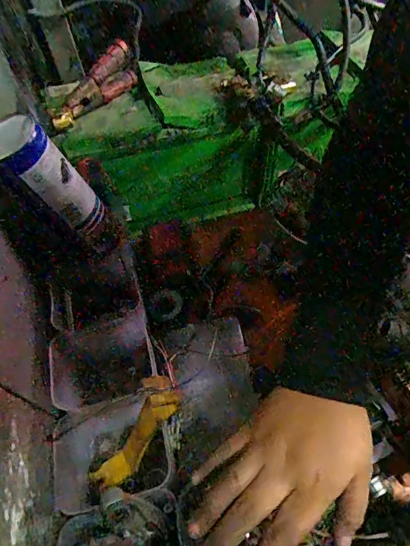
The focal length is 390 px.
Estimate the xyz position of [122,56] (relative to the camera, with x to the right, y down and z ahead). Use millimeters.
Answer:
(-111, -292, 531)

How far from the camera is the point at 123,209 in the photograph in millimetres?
529

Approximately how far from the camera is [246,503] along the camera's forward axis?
26.3 centimetres

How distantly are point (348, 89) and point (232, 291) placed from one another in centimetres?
32.2

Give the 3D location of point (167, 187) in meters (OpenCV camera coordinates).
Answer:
(-0.054, -0.124, 0.567)

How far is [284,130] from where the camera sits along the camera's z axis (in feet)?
1.841

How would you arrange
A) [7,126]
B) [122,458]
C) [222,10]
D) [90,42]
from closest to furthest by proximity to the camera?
[7,126] → [122,458] → [90,42] → [222,10]

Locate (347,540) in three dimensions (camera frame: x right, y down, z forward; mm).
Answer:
(98, 183, 271)

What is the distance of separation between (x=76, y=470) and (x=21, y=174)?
311 millimetres

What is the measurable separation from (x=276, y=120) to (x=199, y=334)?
1.027 feet

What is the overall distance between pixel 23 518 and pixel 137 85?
554 mm

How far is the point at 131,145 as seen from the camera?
0.530 m

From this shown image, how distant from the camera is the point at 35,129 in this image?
14.73 inches

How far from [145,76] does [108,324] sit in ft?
1.240

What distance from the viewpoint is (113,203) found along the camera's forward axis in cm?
52.9

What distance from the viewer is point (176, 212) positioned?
572mm

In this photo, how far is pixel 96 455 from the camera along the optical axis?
435 mm

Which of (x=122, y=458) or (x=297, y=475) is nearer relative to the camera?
(x=297, y=475)

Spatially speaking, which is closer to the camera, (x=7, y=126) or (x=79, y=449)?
(x=7, y=126)

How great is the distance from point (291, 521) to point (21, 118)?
15.94 inches

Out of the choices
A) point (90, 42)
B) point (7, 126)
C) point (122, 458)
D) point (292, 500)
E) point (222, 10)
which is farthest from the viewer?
point (222, 10)

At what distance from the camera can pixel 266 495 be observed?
262 mm

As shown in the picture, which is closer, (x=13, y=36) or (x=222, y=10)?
(x=13, y=36)
